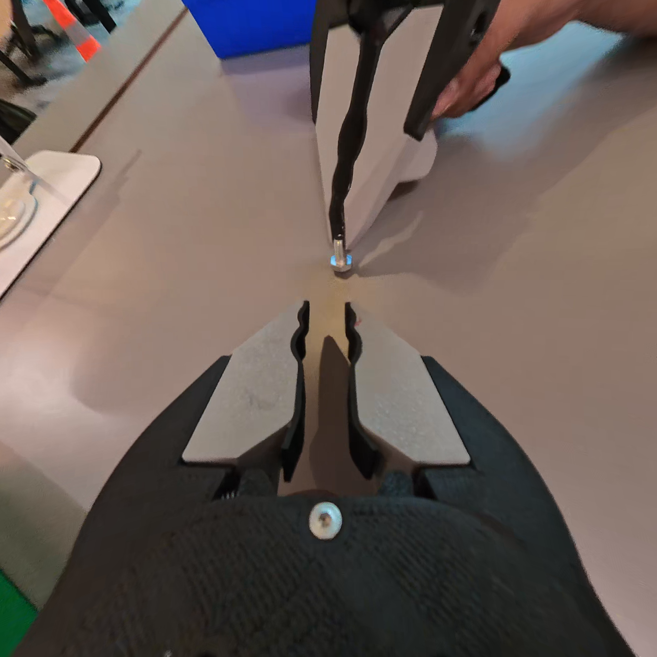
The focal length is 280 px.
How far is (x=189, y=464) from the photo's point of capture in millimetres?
63

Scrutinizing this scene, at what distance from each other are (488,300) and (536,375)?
45 mm

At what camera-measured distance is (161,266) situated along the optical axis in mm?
236

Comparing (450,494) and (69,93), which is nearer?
(450,494)

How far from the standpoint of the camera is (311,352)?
0.172 meters

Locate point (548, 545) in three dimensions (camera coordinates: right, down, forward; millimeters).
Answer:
(40, 39, 50)

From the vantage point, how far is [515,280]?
0.155 meters

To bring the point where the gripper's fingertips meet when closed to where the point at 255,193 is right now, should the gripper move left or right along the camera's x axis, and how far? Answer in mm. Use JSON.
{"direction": "left", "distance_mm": 63}

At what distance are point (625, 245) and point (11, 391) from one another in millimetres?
437

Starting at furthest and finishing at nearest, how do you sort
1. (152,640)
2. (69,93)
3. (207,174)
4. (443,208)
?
1. (69,93)
2. (207,174)
3. (443,208)
4. (152,640)

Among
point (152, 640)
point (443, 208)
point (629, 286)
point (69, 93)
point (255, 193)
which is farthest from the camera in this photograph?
point (69, 93)

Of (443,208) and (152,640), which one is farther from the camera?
(443,208)

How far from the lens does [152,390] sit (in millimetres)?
192

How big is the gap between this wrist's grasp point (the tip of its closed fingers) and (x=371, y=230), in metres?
0.074

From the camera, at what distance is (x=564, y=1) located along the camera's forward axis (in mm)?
137

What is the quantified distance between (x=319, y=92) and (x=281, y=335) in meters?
0.139

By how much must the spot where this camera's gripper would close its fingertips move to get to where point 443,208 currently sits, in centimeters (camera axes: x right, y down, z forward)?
(7.7, -6.6, 3.1)

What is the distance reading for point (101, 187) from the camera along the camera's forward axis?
0.307 m

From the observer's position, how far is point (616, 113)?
175 millimetres

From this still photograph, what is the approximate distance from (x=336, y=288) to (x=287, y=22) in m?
0.314

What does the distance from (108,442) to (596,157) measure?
361 millimetres

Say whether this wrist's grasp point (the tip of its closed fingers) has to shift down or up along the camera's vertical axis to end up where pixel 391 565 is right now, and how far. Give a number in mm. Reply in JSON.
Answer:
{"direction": "down", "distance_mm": 53}

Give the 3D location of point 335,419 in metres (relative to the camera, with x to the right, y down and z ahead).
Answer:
(0.004, 0.051, 0.154)

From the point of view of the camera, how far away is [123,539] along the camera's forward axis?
0.051 metres

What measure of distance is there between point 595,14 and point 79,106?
59.6 cm

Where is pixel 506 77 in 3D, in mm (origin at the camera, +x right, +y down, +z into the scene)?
(116, -163, 179)

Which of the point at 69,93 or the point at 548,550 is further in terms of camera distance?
the point at 69,93
